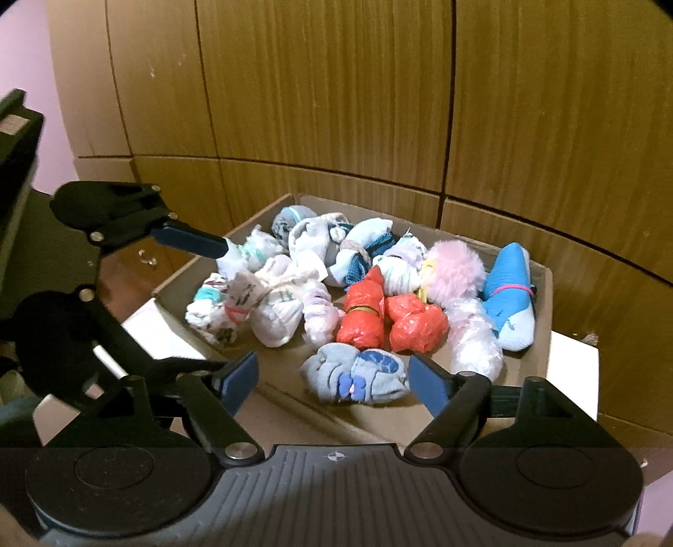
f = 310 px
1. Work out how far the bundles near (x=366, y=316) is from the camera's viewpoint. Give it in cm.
Looks like 24 cm.
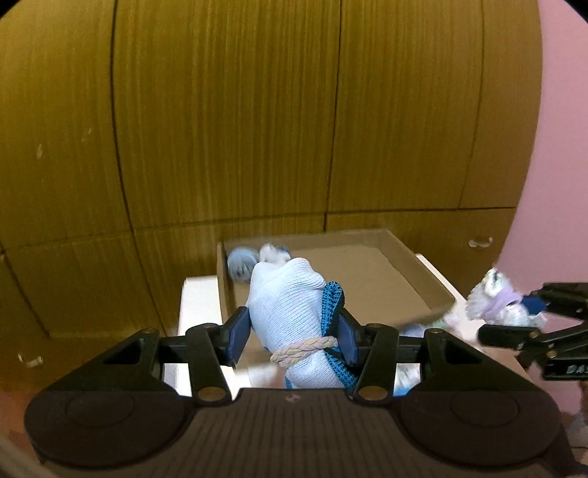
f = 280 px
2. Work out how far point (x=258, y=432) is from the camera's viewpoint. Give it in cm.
Looks like 4 cm.
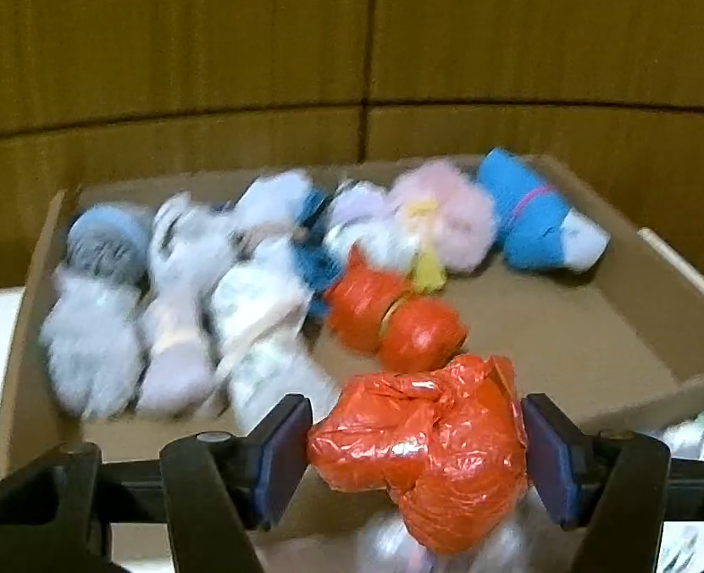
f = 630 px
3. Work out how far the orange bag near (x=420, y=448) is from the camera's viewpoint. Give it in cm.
Looks like 12 cm.
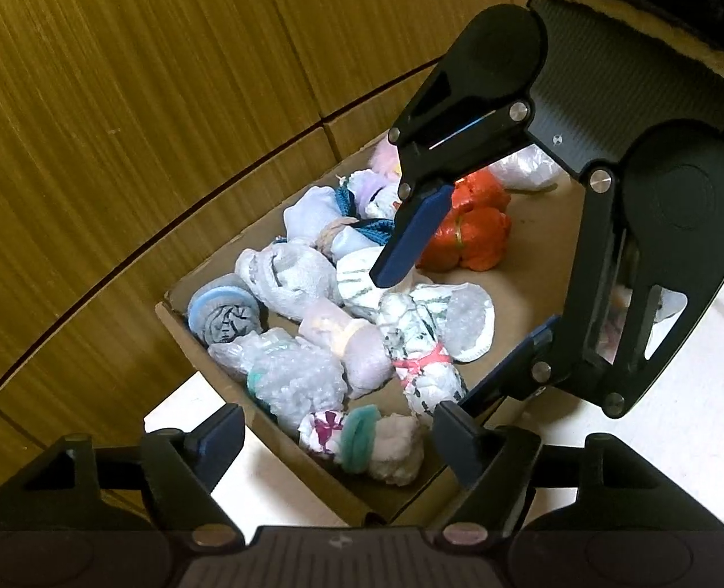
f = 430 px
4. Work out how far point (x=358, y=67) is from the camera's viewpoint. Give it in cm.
Looks like 31 cm.
